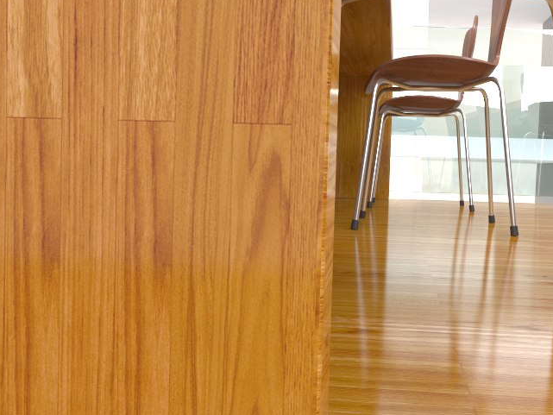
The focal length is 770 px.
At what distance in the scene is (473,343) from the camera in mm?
632

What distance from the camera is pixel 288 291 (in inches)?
12.4

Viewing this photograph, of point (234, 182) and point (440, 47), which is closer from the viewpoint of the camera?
point (234, 182)

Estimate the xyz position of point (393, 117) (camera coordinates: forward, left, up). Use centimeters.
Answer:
(352, -54, 42)

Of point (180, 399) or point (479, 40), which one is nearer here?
point (180, 399)

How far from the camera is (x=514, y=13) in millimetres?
10429

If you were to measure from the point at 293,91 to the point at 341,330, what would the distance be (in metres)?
0.40

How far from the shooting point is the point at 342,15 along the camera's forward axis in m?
2.08

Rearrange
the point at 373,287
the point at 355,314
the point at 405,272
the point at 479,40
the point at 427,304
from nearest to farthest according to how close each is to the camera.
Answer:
the point at 355,314 < the point at 427,304 < the point at 373,287 < the point at 405,272 < the point at 479,40

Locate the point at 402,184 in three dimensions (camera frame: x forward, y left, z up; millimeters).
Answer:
(3532, -586, 108)

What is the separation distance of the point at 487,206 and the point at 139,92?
2869mm

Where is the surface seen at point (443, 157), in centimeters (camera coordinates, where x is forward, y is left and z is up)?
(351, -77, 23)

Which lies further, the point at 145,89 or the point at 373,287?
the point at 373,287

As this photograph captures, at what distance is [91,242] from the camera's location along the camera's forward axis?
33 cm

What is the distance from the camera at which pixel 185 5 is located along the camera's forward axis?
0.31m

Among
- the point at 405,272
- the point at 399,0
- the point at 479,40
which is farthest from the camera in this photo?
the point at 399,0

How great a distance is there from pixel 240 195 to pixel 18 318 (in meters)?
0.11

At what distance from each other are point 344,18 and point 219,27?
1.88m

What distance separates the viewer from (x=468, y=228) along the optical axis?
1.88 m

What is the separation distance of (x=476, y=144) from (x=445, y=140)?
0.48 feet

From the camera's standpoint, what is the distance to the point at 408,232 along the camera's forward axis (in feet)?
5.61

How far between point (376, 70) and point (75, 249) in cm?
152

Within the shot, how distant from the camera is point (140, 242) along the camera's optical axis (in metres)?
0.32
